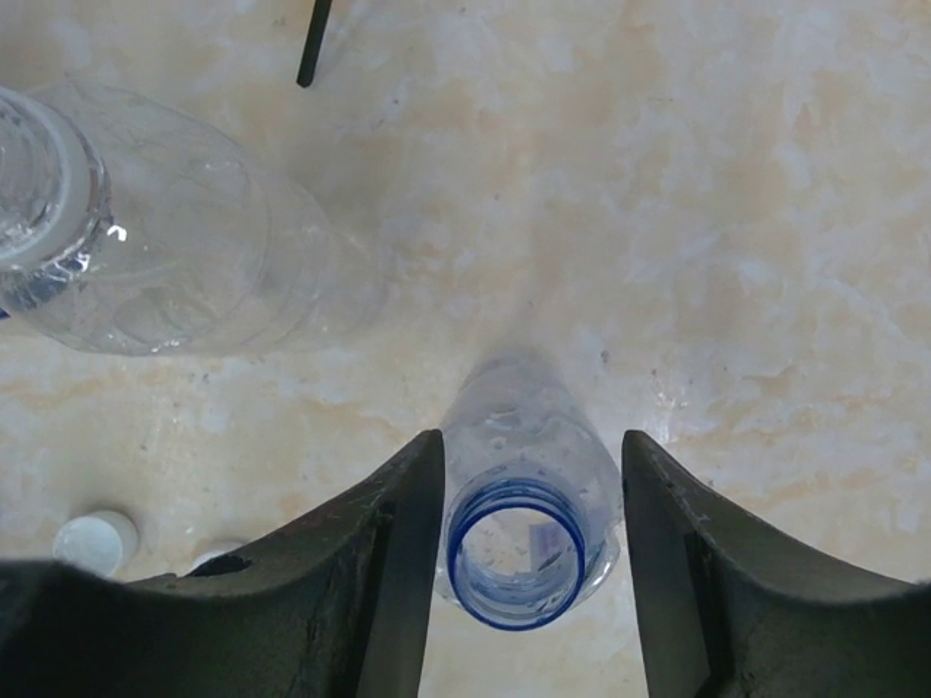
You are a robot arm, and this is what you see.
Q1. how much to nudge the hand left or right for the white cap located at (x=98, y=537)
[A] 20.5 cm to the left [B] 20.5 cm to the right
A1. [A] 20.5 cm to the left

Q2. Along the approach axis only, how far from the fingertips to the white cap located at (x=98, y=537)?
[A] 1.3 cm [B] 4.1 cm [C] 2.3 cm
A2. [B] 4.1 cm

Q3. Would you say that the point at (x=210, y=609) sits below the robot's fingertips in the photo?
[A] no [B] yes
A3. [B] yes

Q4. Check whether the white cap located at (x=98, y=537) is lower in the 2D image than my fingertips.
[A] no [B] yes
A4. [B] yes

